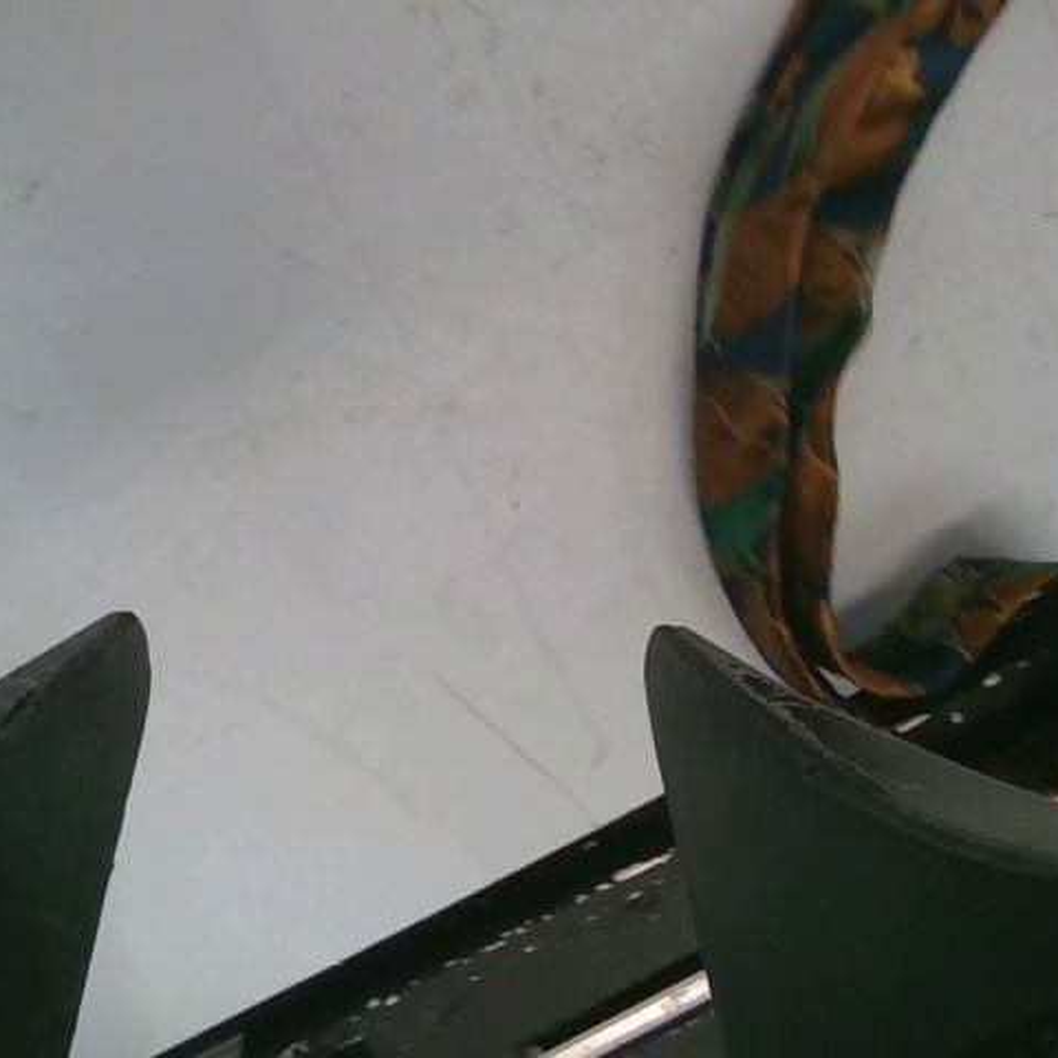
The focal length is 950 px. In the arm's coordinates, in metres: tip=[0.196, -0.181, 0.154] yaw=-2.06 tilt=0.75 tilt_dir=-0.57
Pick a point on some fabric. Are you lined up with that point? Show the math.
Fabric: pixel (867, 65)
Spot straight below the gripper: (357, 524)
Error right in the picture ≈ 0.146 m
Error up in the picture ≈ 0.134 m
Picture right, in the arm's axes = (cos(yaw), sin(yaw)) = (cos(-2.06), sin(-2.06)) = (-0.470, -0.883)
Picture up, in the arm's axes = (-sin(yaw), cos(yaw)) = (0.883, -0.470)
Move = error right × picture right + error up × picture up = 0.146 × (-0.470, -0.883) + 0.134 × (0.883, -0.470) = (0.050, -0.192) m
Target = tip + move = (0.196, -0.181) + (0.050, -0.192) = (0.246, -0.373) m
Length of the move = √(0.050² + (-0.192)²) = 0.198 m
Lined up (within 0.02 m)? 0.198 ≥ 0.02, so no
